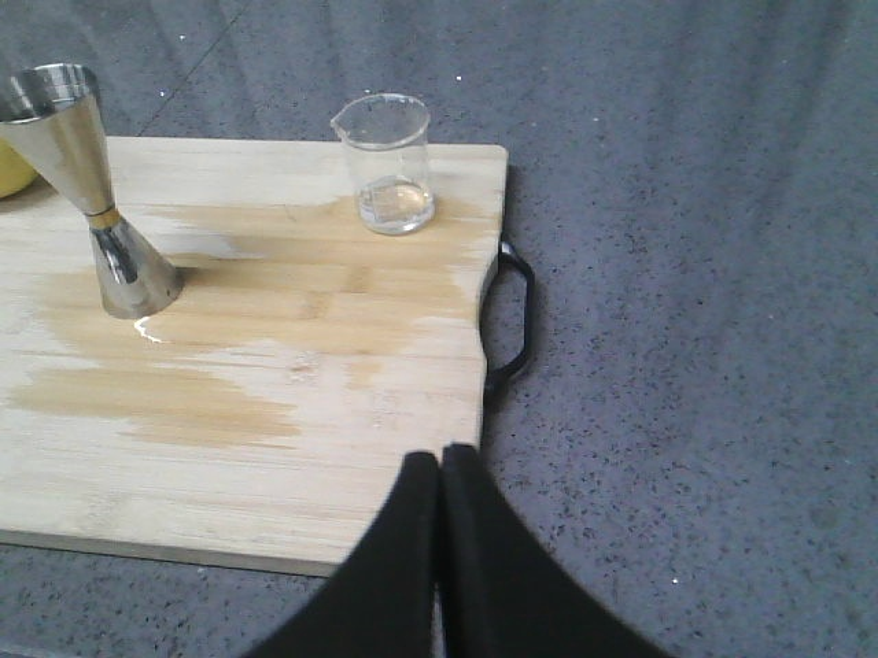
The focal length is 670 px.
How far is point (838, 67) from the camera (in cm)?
50.4
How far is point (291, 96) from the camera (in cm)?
52.3
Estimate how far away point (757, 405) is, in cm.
30.4
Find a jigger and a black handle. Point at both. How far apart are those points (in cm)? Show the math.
Jigger: pixel (50, 103), depth ≈ 28.4 cm
Black handle: pixel (498, 377), depth ≈ 30.9 cm
Difference in the image plane ≈ 22.3 cm
Depth difference = 30.9 - 28.4 = 2.5 cm
Straight-line distance = sqrt(difference in the image plane^2 + depth difference^2) = sqrt(22.3^2 + 2.5^2) = 22.4 cm
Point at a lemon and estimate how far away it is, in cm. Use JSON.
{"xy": [17, 174], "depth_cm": 40.7}
